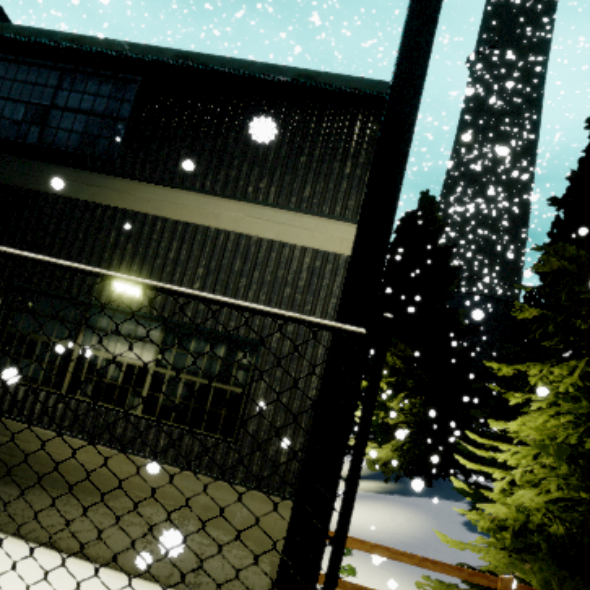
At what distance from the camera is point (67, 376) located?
7.39 metres

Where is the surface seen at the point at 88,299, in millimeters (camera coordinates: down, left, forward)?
(75, 3155, 7567)

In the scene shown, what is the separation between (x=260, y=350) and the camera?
740cm

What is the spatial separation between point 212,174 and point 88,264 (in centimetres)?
233

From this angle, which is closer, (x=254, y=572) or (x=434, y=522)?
(x=254, y=572)

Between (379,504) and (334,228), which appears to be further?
(379,504)

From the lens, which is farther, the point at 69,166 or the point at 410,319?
the point at 410,319

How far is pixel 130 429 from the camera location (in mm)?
7085

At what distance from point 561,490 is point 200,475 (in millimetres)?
5568

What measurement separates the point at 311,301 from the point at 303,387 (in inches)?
48.4

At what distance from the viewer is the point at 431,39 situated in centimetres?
309

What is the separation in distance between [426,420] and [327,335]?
15.5 metres

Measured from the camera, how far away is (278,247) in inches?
303

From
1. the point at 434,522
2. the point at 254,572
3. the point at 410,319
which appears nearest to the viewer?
the point at 254,572

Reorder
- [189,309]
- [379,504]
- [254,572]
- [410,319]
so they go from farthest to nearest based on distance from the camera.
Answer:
[410,319], [379,504], [189,309], [254,572]

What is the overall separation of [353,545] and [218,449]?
2212 mm

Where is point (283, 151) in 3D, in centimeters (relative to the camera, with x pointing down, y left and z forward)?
(-216, 22, 803)

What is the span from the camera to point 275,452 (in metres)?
7.04

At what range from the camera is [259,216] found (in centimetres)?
780

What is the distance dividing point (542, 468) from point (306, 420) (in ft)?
12.8

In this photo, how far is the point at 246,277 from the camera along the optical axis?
24.9 ft

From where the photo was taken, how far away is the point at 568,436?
848 centimetres

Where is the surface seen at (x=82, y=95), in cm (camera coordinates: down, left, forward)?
(-334, 359, 845)
